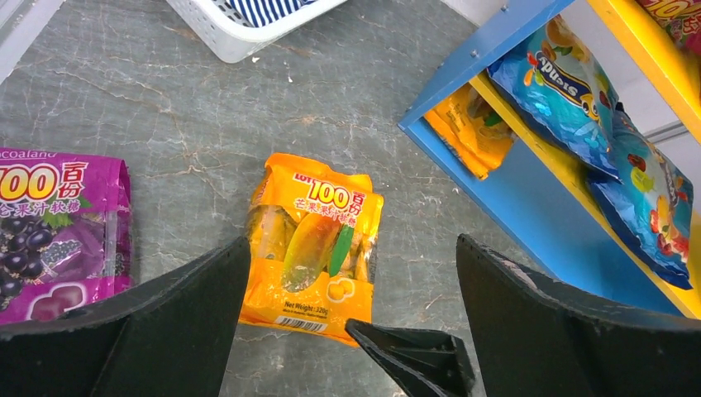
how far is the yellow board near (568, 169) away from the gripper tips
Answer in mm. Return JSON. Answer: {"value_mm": 395}
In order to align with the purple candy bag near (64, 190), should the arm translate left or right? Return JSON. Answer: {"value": "left"}
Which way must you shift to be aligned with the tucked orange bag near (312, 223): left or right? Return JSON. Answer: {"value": "left"}
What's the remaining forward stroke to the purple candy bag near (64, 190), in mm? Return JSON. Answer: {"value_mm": 95}
